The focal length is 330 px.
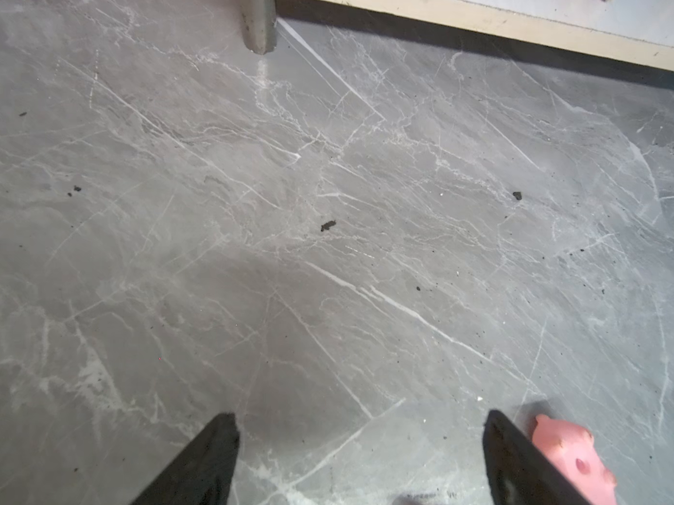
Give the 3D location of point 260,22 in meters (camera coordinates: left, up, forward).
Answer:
(0.048, 0.138, 0.211)

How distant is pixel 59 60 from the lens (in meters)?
0.206

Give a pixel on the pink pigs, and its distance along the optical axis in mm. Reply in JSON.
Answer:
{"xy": [571, 458], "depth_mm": 162}

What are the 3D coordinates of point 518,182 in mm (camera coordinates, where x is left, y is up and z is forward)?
(-136, 49, 234)

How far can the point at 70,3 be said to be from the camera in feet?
0.713

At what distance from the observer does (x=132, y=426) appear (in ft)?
0.527

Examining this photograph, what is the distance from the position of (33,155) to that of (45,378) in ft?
0.363

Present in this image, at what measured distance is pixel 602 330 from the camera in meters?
0.211

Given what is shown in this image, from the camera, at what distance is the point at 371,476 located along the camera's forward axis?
16.8 centimetres

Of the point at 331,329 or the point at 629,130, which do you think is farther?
the point at 629,130

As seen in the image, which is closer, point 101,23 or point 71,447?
point 71,447

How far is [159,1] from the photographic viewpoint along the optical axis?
228 mm

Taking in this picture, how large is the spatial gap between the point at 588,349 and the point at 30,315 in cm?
31.5

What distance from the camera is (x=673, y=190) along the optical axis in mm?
258

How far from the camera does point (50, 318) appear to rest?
168 mm

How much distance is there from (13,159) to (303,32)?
0.190 m

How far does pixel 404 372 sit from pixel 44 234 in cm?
20.1

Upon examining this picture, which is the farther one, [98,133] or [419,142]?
[419,142]
